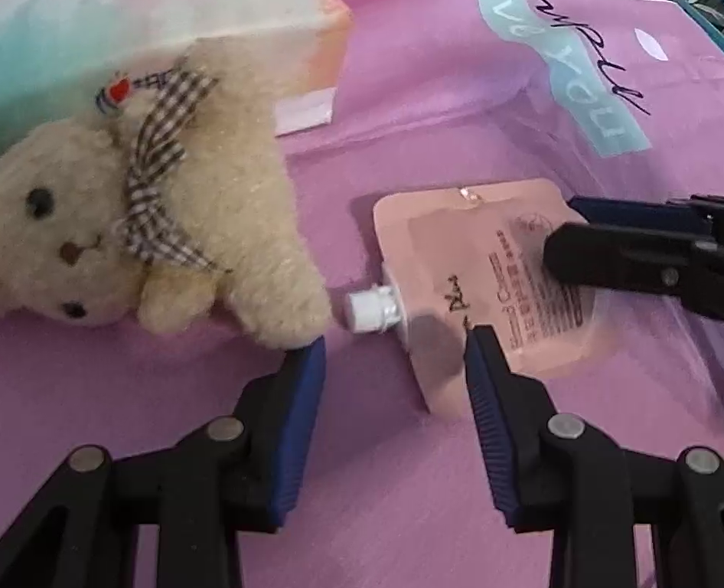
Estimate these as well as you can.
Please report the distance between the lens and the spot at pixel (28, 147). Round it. approx. 0.08 meters
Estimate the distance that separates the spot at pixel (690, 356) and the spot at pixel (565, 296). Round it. approx. 0.08 meters
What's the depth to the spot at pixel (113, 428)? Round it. approx. 0.11 meters
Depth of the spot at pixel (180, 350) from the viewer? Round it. approx. 0.12 meters
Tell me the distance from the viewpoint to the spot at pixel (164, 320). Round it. approx. 0.11 meters
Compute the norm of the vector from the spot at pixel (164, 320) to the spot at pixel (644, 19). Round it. approx. 0.37 meters
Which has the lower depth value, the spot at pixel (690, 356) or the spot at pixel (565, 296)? the spot at pixel (565, 296)
